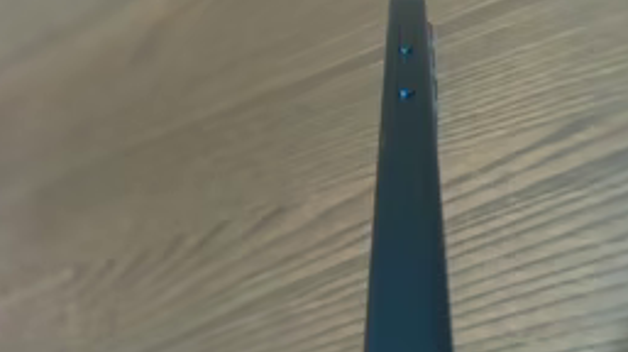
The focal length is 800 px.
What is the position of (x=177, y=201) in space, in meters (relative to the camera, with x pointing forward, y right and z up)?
(0.535, -0.087, -0.018)

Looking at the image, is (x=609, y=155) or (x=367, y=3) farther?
(x=367, y=3)

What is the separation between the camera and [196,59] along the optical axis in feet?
1.978

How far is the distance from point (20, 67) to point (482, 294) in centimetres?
57.1

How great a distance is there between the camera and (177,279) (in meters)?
0.498

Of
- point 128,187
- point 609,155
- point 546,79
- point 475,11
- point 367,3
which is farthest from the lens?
point 128,187

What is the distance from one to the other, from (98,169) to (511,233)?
13.96 inches

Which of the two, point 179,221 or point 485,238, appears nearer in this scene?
point 485,238

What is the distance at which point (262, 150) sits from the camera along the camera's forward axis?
19.87 inches

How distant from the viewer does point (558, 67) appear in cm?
39.0

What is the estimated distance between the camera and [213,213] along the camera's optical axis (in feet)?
1.661

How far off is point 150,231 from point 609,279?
0.316 m

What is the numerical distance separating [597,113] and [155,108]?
0.348m

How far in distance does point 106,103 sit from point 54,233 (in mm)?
111

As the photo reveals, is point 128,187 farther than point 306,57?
Yes

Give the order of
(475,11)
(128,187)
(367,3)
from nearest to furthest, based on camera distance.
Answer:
1. (475,11)
2. (367,3)
3. (128,187)

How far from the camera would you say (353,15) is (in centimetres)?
51.5

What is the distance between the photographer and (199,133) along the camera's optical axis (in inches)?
21.91

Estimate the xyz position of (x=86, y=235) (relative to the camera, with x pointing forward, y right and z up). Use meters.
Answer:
(0.582, -0.156, -0.043)

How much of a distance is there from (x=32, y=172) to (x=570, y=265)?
477 millimetres

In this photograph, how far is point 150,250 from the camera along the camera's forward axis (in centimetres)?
52.8

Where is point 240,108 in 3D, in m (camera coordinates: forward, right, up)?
(0.541, -0.046, 0.044)

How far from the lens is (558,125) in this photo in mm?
374
